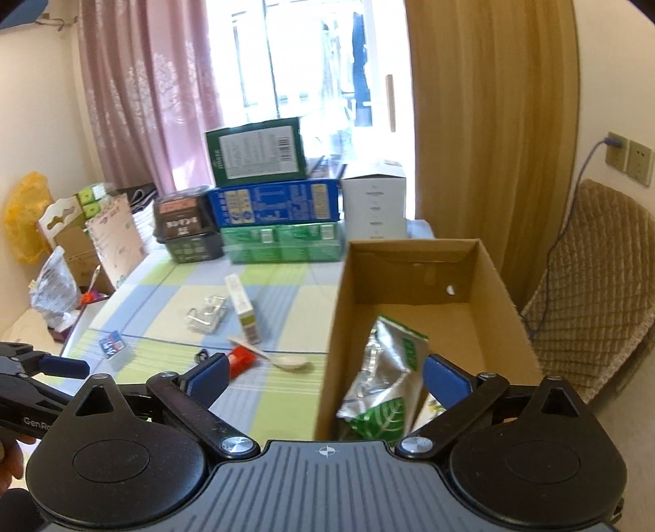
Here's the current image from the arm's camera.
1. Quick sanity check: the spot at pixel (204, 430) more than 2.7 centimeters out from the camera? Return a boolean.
true
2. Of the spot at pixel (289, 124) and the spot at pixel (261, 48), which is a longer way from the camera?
The spot at pixel (261, 48), it's more distant.
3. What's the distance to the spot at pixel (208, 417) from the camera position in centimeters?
About 6.6 centimeters from the camera.
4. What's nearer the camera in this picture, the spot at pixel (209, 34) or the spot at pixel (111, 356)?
The spot at pixel (111, 356), I think.
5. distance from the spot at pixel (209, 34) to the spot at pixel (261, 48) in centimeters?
Close to 30.7 centimeters.
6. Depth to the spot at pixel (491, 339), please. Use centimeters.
Its depth is about 39.4 centimeters.
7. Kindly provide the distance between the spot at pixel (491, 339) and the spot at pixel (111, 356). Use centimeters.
roughly 63.6 centimeters
